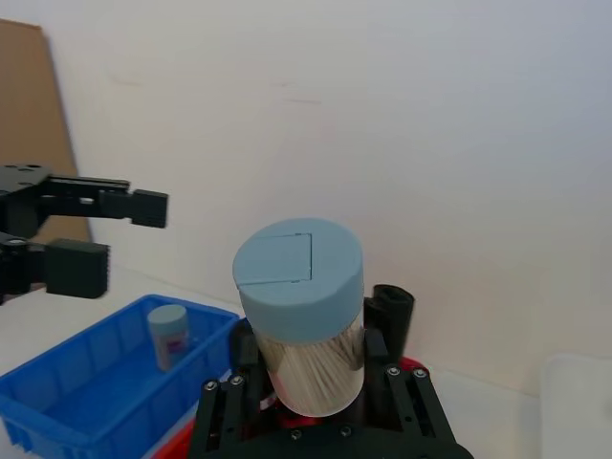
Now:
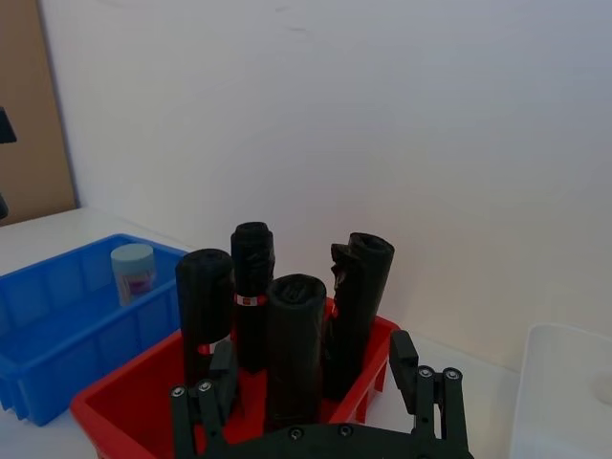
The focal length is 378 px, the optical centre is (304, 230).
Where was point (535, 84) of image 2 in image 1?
[521, 141]
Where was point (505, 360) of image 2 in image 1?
[524, 387]
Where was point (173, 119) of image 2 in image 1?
[190, 181]
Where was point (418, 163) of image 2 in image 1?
[424, 213]
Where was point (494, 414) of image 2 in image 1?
[521, 441]
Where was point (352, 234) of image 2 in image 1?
[375, 287]
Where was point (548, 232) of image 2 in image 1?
[549, 268]
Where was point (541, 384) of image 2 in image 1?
[561, 411]
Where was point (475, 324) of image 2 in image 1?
[492, 355]
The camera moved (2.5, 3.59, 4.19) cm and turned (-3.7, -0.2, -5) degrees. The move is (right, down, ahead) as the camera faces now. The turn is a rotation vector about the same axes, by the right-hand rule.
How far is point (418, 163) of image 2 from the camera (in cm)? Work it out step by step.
Same point in image 1: (424, 213)
Lens distortion: small
Corrected for the turn = (424, 213) rotated by (3.7, 0.2, 5) degrees = (428, 199)
Parallax in y = 199 - 163 = 36 px
Pixels from centre = 199 - 230 = -31 px
Depth = (focal length · move down - pixels from centre · move ahead) / parallax = (378 · 3.59 - (-31) · 4.19) / 36 = (1357.02 - (-129.89)) / 36 = 1486.91 / 36 = 41.3 cm
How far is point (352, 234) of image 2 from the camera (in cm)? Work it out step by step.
Same point in image 1: (375, 287)
Lens distortion: small
Corrected for the turn = (375, 287) rotated by (3.7, 0.2, 5) degrees = (372, 268)
Parallax in y = 268 - 234 = 34 px
Pixels from centre = 268 - 230 = 38 px
Depth = (focal length · move down - pixels from centre · move ahead) / parallax = (378 · 3.59 - 38 · 4.19) / 34 = (1357.02 - 159.22) / 34 = 1197.8 / 34 = 35.2 cm
